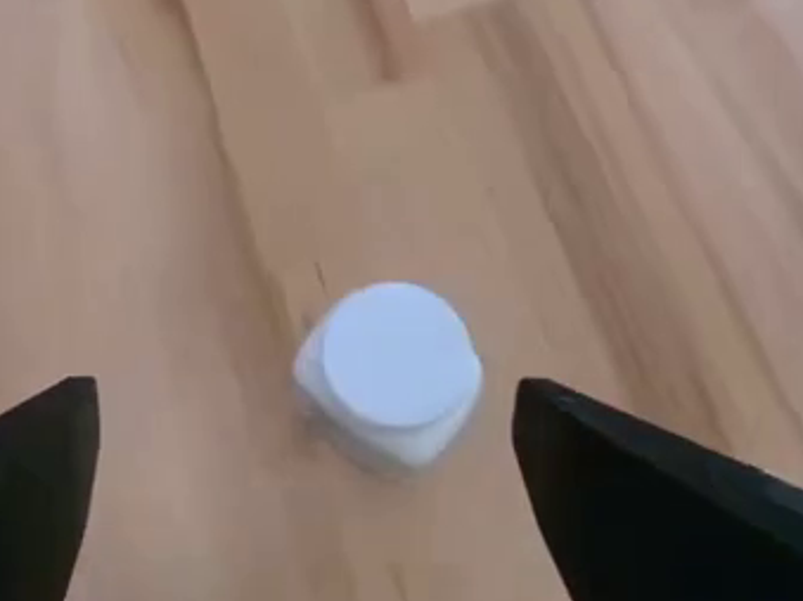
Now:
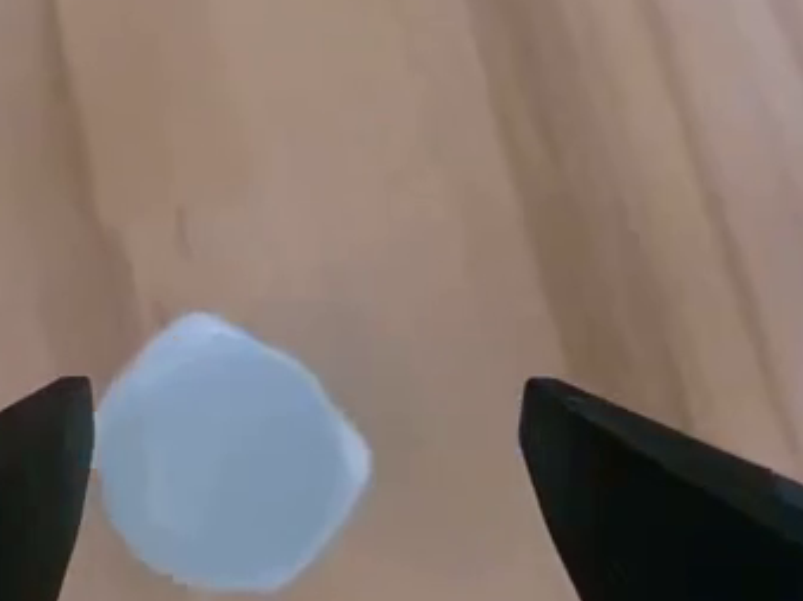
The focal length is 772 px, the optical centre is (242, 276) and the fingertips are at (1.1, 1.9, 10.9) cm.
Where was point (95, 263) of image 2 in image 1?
[256, 288]
